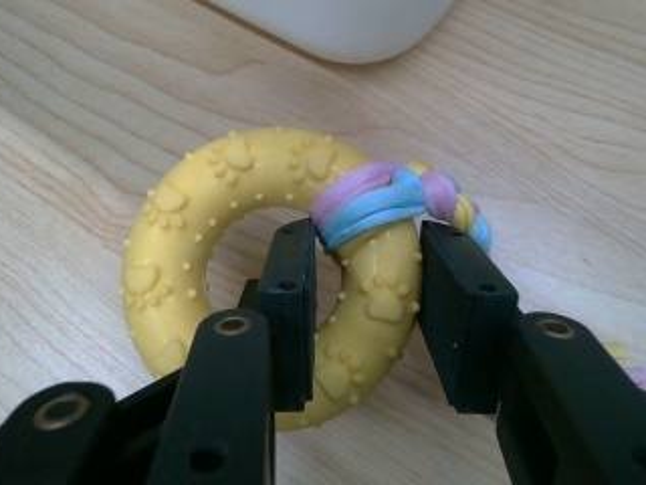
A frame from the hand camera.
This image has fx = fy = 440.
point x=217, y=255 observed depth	5.7 in
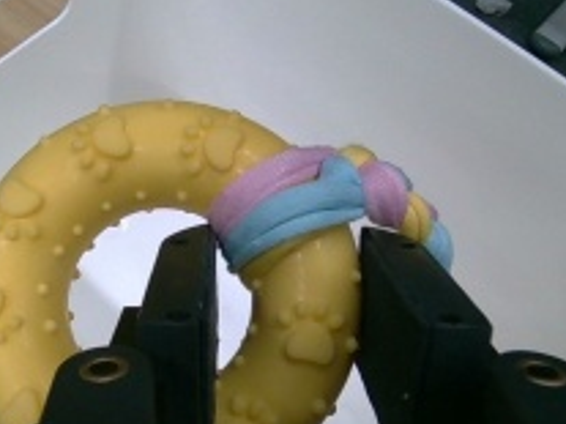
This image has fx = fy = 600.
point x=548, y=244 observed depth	9.1 in
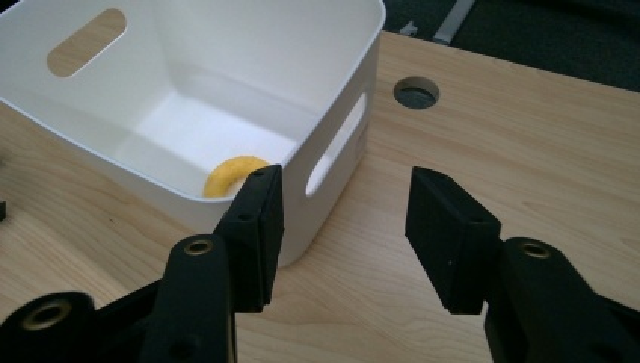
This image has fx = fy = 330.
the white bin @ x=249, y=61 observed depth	13.4 in
